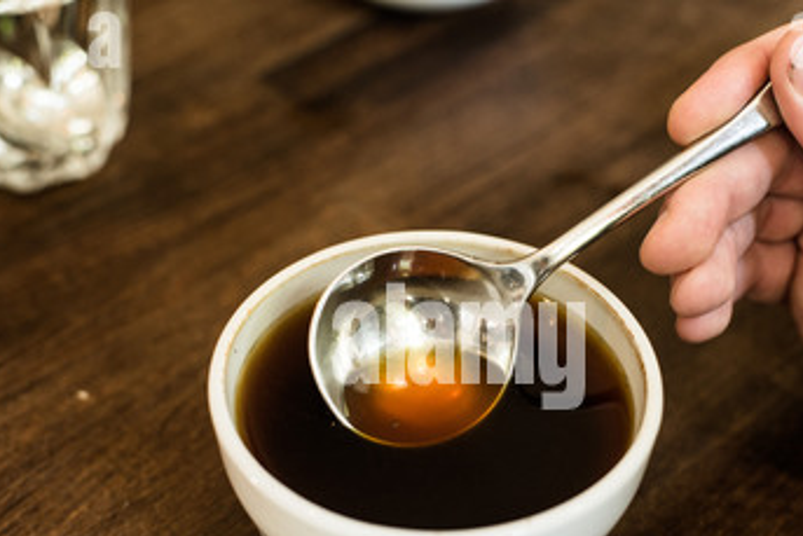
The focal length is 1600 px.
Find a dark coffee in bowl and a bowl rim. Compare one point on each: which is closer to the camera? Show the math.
Dark coffee in bowl: pixel (443, 471), depth ≈ 36.6 cm
Bowl rim: pixel (431, 534), depth ≈ 31.8 cm
Compare the depths: 31.8 < 36.6
Closer: bowl rim
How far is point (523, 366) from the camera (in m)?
0.393
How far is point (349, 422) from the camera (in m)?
0.375
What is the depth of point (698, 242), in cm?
39.8
